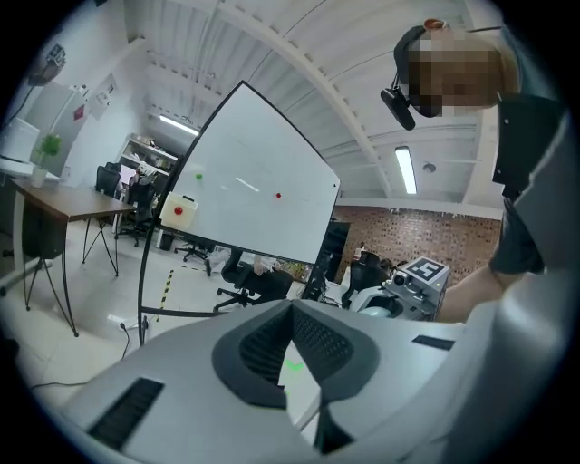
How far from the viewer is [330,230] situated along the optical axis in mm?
4732

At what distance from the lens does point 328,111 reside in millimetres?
2591

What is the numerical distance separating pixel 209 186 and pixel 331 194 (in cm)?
155.9

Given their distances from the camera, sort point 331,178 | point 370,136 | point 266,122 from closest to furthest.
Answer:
1. point 266,122
2. point 331,178
3. point 370,136

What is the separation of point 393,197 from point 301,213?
191.30 inches

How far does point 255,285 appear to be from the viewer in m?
1.911

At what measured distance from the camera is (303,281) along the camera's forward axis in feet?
17.393

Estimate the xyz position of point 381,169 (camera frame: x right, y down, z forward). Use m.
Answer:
(2.735, -1.821, 3.587)

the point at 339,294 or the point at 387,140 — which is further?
the point at 339,294

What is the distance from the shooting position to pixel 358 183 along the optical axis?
5.188m

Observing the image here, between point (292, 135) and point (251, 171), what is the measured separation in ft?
2.131

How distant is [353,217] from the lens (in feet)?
17.794

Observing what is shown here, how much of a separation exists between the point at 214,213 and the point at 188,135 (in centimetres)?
601.8

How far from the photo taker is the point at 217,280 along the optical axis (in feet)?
9.223

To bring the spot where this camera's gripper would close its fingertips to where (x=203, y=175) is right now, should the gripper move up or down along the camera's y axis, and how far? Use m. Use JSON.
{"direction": "up", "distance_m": 0.415}

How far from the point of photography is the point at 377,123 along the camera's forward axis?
2364mm

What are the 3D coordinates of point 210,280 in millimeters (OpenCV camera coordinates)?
(-1785, 1153, 2649)

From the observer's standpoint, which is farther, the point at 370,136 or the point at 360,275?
the point at 370,136

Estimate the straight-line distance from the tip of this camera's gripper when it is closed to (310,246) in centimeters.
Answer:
165.5

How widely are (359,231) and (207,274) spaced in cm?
525.8

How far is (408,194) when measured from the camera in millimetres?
4020

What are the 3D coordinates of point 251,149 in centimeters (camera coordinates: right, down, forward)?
(-33.3, -65.3, 101.3)

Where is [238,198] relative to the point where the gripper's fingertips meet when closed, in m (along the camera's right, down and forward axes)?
(-0.422, -0.289, 0.905)

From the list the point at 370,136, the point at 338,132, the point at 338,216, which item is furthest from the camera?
the point at 338,216

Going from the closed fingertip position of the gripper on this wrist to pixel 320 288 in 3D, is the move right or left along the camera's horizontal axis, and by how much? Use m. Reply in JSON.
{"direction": "right", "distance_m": 0.722}

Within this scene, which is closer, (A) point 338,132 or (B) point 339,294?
(A) point 338,132

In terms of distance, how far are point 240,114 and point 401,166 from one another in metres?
3.394
